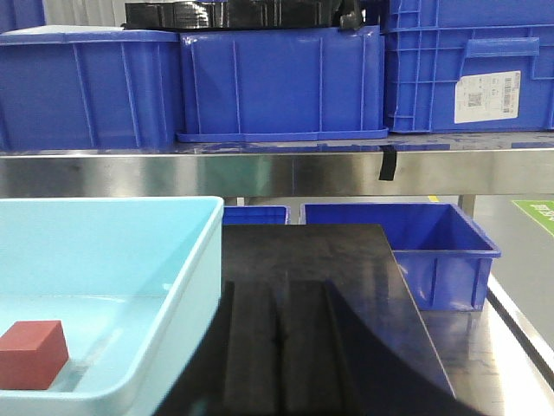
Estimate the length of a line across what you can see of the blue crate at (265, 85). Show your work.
True size: about 32.8 cm
Endpoints: (184, 88), (382, 81)
Apparent size = sqrt((382 - 184)^2 + (88 - 81)^2) = 198 px
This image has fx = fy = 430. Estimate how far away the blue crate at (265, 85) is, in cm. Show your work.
Distance = focal length * true size / apparent size = 430 * 32.8 / 198 = 71.2 cm
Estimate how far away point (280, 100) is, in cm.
70.8
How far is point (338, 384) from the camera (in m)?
0.074
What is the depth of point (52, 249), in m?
0.404
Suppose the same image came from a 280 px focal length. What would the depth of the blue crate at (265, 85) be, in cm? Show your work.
Distance = focal length * true size / apparent size = 280 * 32.8 / 198 = 46.4 cm
